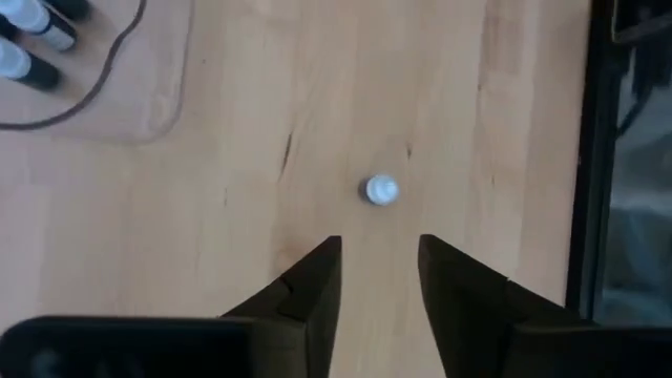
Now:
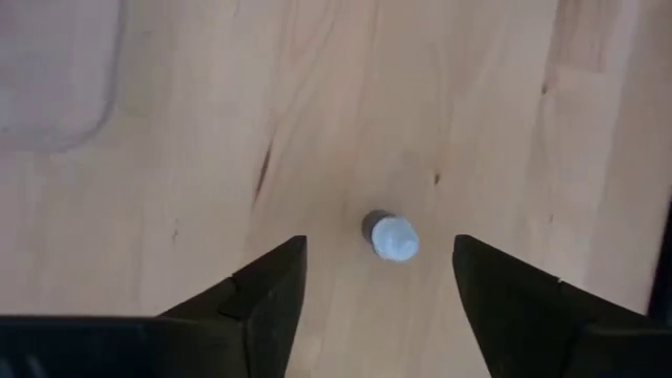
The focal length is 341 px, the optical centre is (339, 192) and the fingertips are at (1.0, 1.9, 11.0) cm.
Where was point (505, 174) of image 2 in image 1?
[457, 149]
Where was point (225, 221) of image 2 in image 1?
[260, 191]
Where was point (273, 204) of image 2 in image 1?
[295, 177]
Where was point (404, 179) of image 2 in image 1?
[386, 154]
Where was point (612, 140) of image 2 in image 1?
[530, 123]
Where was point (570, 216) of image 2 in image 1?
[506, 179]
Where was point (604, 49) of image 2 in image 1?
[518, 58]
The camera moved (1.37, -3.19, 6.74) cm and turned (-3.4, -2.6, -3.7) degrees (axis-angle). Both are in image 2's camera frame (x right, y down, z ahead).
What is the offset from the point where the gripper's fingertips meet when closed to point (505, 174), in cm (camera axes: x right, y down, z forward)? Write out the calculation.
In image 1: (457, 149)
Lens distortion: small
With the camera's turn undone = (457, 149) rotated by (3.4, 2.6, 3.7) degrees = (479, 136)
Shift in y = 136 - 174 = -38 px
Pixels from centre = 136 - 192 = -56 px
Depth = (focal length × move down - pixels from centre × move ahead) / shift = (341 × (-3.19) - (-56) × 6.74) / (-38) = (-1087.79 - (-377.44)) / (-38) = -710.35 / (-38) = 18.7 cm
Right of the camera = (x - centre x) × depth / focal length = (505 - 339) × 18.7 / 341 = 9.1 cm
Down from the camera = (y - centre y) × depth / focal length = (174 - 192) × 18.7 / 341 = -1.0 cm
Offset = (right, down, depth) - fingertips = (9.1, -1.0, 18.7) - (1.0, 1.9, 11.0) = (8.1, -2.9, 7.7) cm
Would closing now pinch that exact spot? no
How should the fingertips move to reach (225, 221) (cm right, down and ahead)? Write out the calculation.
In image 1: (260, 191)
Lens distortion: small
With the camera's turn undone = (260, 191) rotated by (3.4, 2.6, 3.7) degrees = (277, 166)
Shift in y = 166 - 221 = -55 px
Pixels from centre = 166 - 192 = -26 px
Depth = (focal length × move down - pixels from centre × move ahead) / shift = (341 × (-3.19) - (-26) × 6.74) / (-55) = (-1087.79 - (-175.24)) / (-55) = -912.55 / (-55) = 16.6 cm
Right of the camera = (x - centre x) × depth / focal length = (225 - 339) × 16.6 / 341 = -5.5 cm
Down from the camera = (y - centre y) × depth / focal length = (221 - 192) × 16.6 / 341 = 1.4 cm
Offset = (right, down, depth) - fingertips = (-5.5, 1.4, 16.6) - (1.0, 1.9, 11.0) = (-6.5, -0.5, 5.6) cm
Would closing now pinch that exact spot? no
